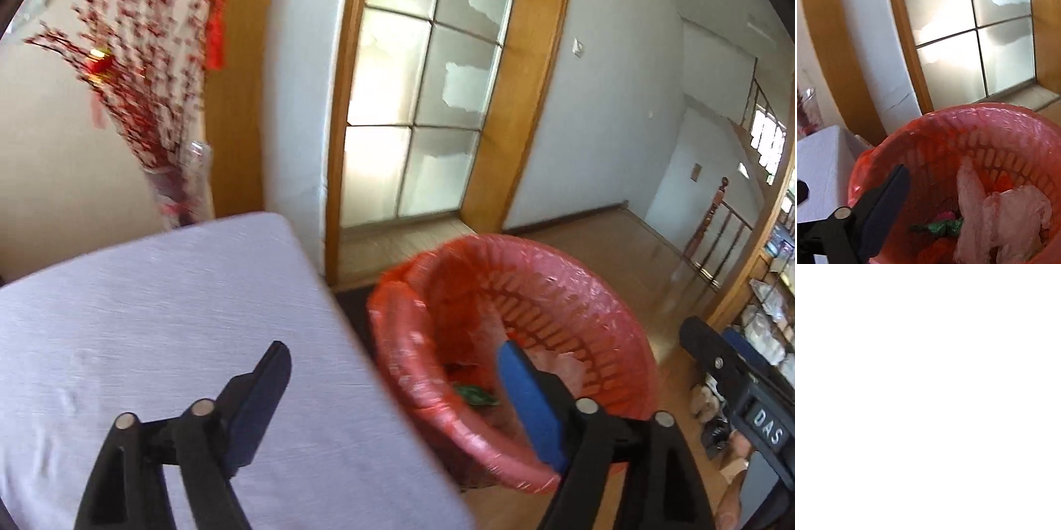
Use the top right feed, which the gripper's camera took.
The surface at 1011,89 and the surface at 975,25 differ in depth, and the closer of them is the surface at 975,25.
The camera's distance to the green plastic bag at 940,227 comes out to 34.5 centimeters.
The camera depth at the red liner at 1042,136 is 28.3 centimeters.
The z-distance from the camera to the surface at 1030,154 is 32.5 centimeters.
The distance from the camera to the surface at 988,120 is 35.1 centimeters.
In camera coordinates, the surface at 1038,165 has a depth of 31.8 centimeters.
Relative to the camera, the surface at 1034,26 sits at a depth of 136.7 centimeters.
